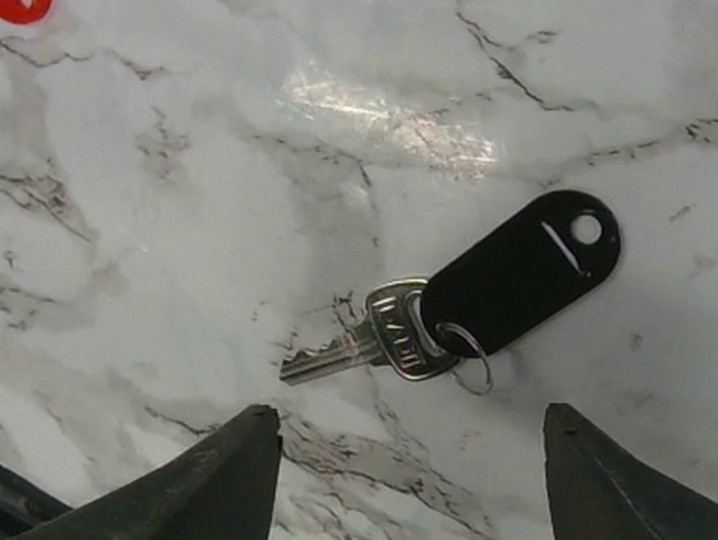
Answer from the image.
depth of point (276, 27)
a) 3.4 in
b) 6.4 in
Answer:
b
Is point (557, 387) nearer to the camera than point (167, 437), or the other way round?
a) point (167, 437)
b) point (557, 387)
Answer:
b
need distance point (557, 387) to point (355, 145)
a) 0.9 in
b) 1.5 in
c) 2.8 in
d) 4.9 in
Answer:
c
